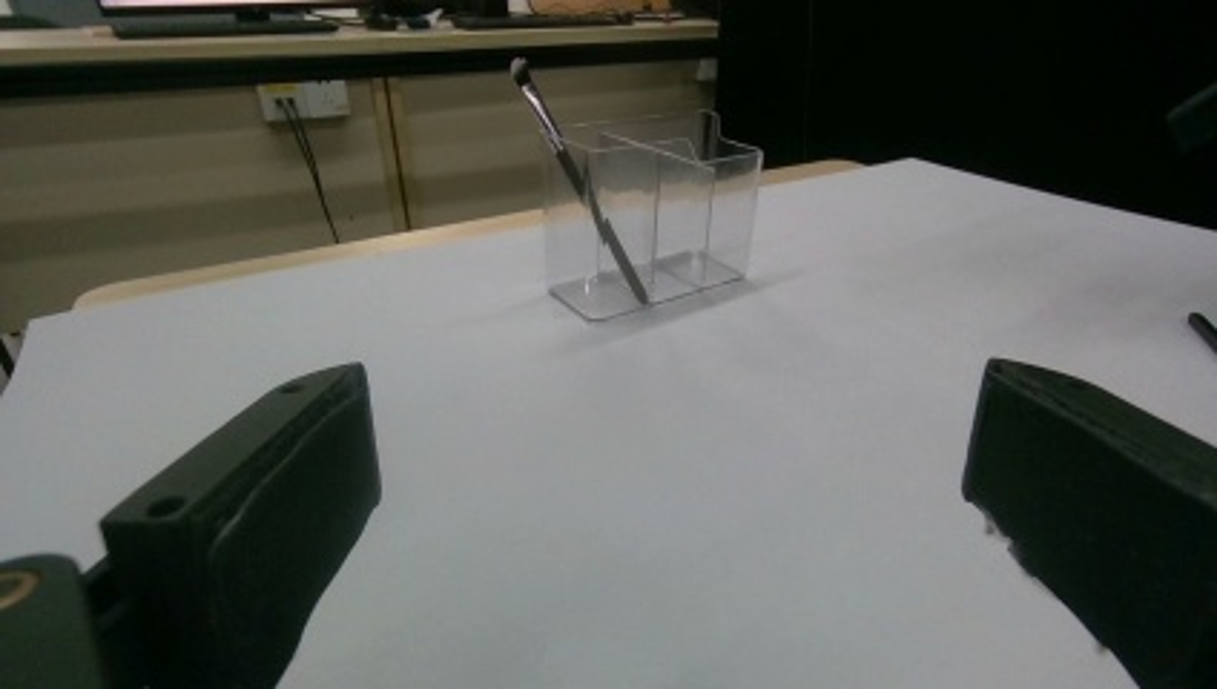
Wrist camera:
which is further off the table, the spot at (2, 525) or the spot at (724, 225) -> The spot at (724, 225).
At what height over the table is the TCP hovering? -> 110 millimetres.
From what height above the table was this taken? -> 173 millimetres.
